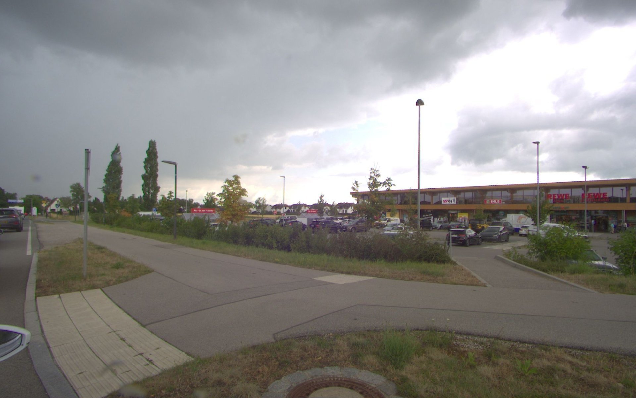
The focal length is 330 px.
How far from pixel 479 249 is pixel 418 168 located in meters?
11.8

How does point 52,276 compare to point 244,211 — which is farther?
point 244,211

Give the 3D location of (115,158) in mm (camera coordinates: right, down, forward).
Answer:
(-42787, -9359, 68461)

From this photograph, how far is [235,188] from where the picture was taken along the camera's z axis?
24.4 m

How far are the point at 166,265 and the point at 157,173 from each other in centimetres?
7295

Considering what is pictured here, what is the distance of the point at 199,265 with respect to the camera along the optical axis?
28.2 ft

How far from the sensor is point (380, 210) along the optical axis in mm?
14743

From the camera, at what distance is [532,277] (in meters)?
8.23

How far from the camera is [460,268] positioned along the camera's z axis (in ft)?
28.2

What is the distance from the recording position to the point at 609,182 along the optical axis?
5265 centimetres

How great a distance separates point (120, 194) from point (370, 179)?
2742 inches

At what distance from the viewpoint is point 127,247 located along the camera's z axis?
13.1m

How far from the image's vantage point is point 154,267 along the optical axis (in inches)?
319

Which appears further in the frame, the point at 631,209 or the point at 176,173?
the point at 631,209

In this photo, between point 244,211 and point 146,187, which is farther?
point 146,187

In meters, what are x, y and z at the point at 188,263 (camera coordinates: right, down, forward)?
(-3.59, 1.55, 8.96)

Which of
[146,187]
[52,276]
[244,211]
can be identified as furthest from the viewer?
[146,187]

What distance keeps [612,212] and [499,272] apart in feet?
193

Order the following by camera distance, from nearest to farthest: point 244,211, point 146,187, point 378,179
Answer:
point 378,179, point 244,211, point 146,187

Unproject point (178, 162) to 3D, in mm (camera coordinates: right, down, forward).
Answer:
(-7437, -2180, 17249)

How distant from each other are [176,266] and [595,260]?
37.3ft

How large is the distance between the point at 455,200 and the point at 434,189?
10220 millimetres

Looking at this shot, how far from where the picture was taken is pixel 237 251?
38.7 ft
